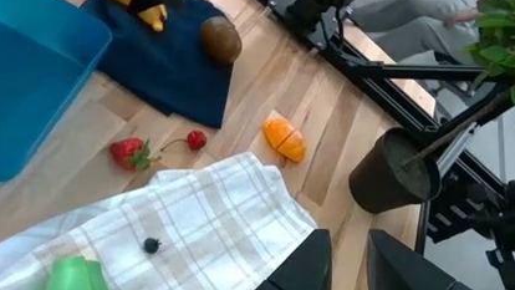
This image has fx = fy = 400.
Input: Which has less clearance from the photo's bottom edge, the strawberry at (129, 151) or the dark berry?
Output: the dark berry
Input: In a coordinate system for this image where y increases upward, would the strawberry at (129, 151) get a higher y value than the dark berry?
Output: yes
